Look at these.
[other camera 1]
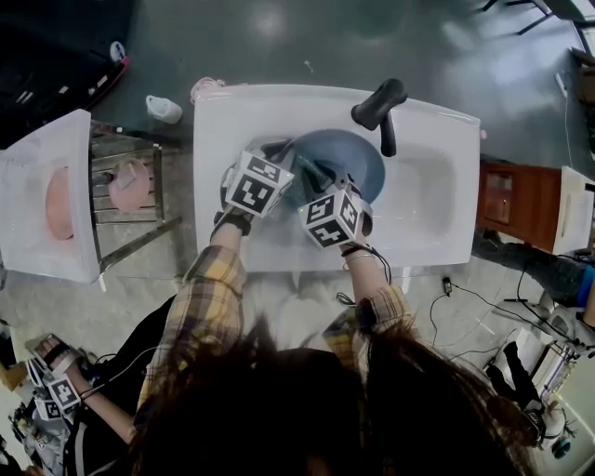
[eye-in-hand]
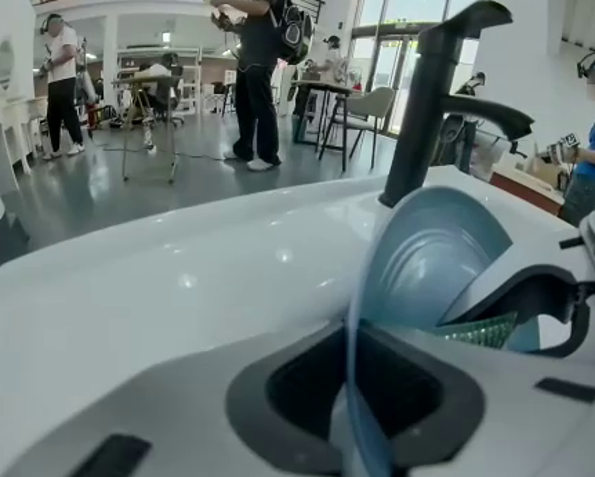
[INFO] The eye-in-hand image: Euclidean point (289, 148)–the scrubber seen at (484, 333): 7.8 feet
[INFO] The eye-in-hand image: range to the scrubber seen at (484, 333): 0.3 feet
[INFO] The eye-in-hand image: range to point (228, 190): 4.3 feet
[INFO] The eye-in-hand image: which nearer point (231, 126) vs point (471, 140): point (471, 140)
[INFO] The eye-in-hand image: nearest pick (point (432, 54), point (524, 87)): point (432, 54)
